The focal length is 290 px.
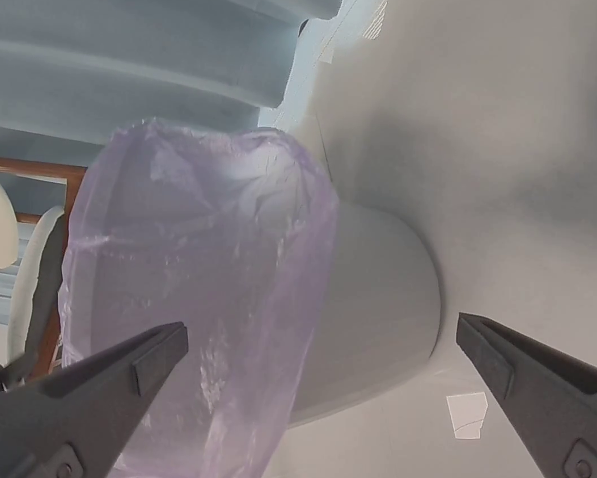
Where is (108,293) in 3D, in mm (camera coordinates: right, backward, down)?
(-76, -109, 24)

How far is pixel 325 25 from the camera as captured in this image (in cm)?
41.9

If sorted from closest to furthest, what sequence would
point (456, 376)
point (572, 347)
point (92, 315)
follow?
1. point (92, 315)
2. point (572, 347)
3. point (456, 376)

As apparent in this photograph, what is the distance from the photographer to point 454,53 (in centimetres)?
21.3

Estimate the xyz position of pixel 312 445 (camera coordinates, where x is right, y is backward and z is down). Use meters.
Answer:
(0.015, -0.420, 0.322)

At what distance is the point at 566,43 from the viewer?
125mm

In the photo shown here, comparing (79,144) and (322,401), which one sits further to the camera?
(79,144)

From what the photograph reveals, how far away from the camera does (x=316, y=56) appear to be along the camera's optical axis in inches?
17.84

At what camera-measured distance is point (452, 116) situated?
0.221 meters

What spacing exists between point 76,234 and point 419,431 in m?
0.302

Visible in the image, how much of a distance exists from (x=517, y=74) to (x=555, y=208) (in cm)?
10.7

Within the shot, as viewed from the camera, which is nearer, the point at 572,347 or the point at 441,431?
the point at 572,347

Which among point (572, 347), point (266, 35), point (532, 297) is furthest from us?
point (266, 35)

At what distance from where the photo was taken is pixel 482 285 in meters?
0.198

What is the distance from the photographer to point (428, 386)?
9.40 inches

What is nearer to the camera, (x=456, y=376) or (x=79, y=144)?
(x=456, y=376)

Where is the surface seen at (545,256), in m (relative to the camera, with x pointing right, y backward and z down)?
(0.160, -0.156, 0.018)

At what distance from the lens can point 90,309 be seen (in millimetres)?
102

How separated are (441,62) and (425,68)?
0.070ft

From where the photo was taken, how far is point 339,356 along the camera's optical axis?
178mm

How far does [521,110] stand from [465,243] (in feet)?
0.365

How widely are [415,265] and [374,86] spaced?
22.7cm

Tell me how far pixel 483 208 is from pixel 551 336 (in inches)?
4.11
